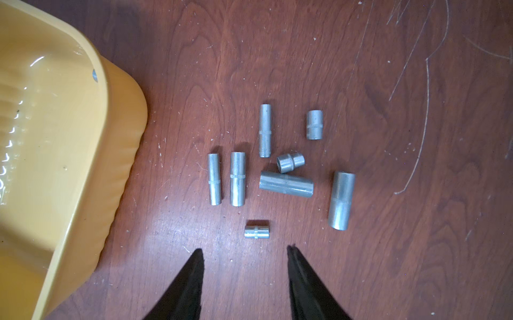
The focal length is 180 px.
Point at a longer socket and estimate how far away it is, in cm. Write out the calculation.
Pixel: (282, 183)
Edge pixels: (260, 179), (313, 188)
Apparent span = √((313 - 260)² + (188 - 179)²) = 54 px
True span ≈ 4.7 cm
Depth = focal length · true span / apparent span = 180 · 4.7 / 54 = 15.7 cm
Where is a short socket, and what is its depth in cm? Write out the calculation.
Pixel: (289, 161)
Edge pixels: (277, 165), (303, 157)
Apparent span = √((303 - 277)² + (165 - 157)²) = 27 px
True span ≈ 2.4 cm
Depth = focal length · true span / apparent span = 180 · 2.4 / 27 = 16.0 cm
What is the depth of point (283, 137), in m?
0.171
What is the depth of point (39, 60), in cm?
18.8
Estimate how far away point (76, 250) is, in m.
0.143
